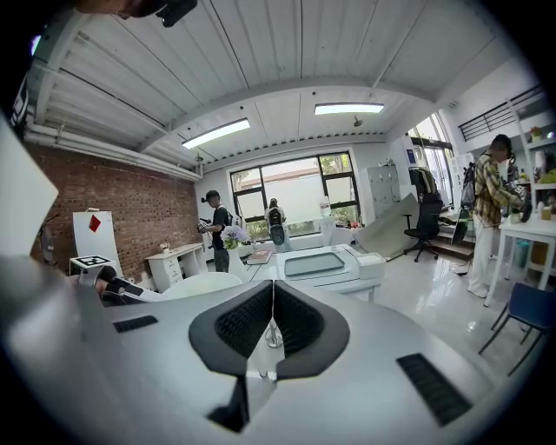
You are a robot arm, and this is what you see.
Comparing the point at x=369, y=232 with the point at x=184, y=143, the object at greater depth is the point at x=369, y=232.
Relative to the camera, the point at x=373, y=189 sits at a depth of 2.67 m.
The Euclidean distance from the point at x=369, y=232 to the point at x=184, y=143 measures 4.09 m.
